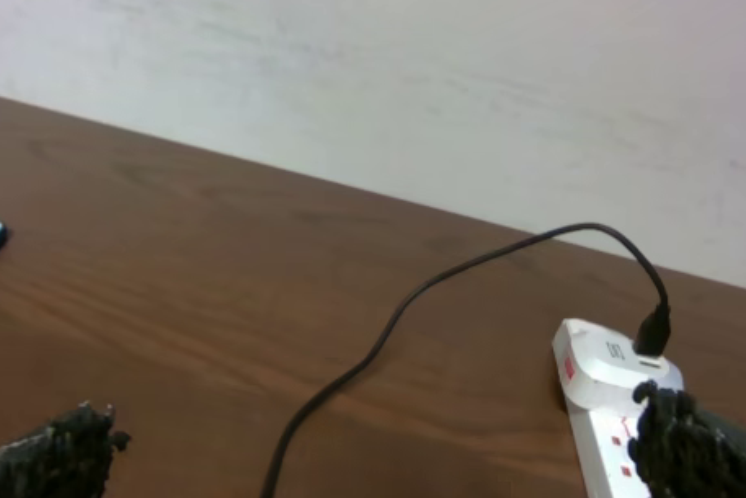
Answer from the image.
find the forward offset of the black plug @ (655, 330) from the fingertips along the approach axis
212 millimeters.
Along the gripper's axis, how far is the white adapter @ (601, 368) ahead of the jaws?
196 millimeters.
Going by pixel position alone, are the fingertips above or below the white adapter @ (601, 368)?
Below.
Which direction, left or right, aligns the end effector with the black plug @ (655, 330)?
Right.
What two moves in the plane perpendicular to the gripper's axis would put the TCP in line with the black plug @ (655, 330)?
184 millimeters to the right and 108 millimeters down.
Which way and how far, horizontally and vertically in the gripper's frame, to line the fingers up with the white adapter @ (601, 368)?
147 millimeters to the right and 125 millimeters down.
